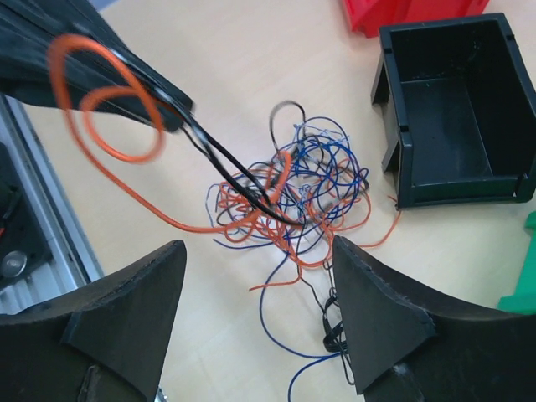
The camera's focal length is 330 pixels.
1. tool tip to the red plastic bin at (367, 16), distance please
0.355 m
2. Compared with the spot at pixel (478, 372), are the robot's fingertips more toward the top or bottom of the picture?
top
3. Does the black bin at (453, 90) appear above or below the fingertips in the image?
above
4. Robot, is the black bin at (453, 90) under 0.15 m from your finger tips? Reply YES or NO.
NO
